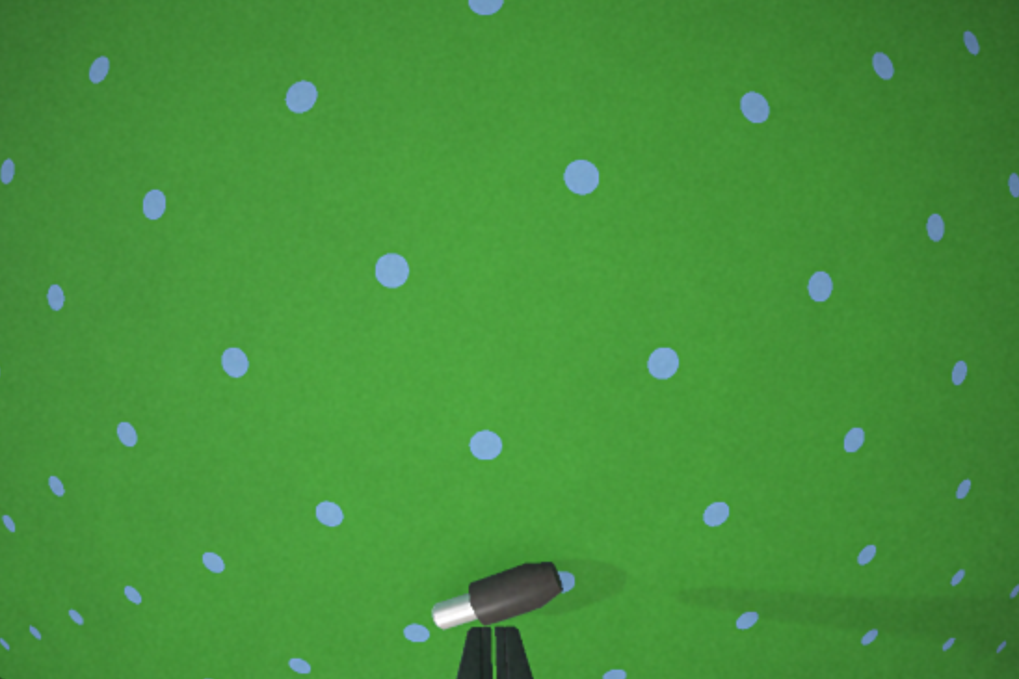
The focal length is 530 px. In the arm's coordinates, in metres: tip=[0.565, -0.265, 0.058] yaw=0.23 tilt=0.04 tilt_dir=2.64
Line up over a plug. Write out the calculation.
Plug: at (501, 596)
Spot straight below the gripper: (494, 559)
Offset right in the picture ≈ 0.002 m
Offset up in the picture ≈ -0.005 m
Picture right, in the arm's axes = (cos(yaw), sin(yaw)) = (cos(0.23), sin(0.23)) = (0.974, 0.228)
Picture up, in the arm's axes = (-sin(yaw), cos(yaw)) = (-0.228, 0.974)
Move = offset right · picture right + offset up · picture up = 0.002 · (0.974, 0.228) + (-0.005) · (-0.228, 0.974) = (0.003, -0.004) m
New position = tip + move = (0.565, -0.265) + (0.003, -0.004) = (0.568, -0.269) m
Length of the move = √(0.003² + (-0.004)²) = 0.005 m
Lined up before moving (within 0.02 m)? 0.005 < 0.02, so yes
